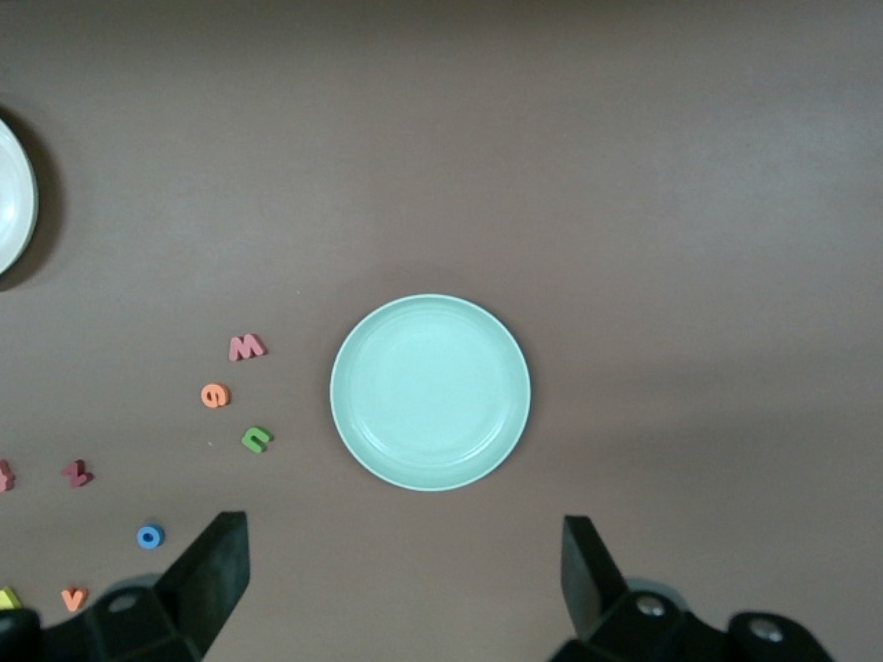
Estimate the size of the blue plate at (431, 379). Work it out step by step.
Actual span ≈ 19.7 cm
Opposite edges: (330, 392), (529, 392)
Span in the image = 529 − 330 = 199 px
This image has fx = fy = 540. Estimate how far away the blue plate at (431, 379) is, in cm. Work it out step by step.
Distance from the camera = focal length × actual span / span in the image = 540 × 19.7 / 199 = 53.5 cm
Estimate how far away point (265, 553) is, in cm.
57.8
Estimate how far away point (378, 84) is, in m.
0.522
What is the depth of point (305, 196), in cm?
53.5
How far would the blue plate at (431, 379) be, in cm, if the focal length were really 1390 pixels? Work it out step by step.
Distance from the camera = focal length × actual span / span in the image = 1390 × 19.7 / 199 = 137.6 cm
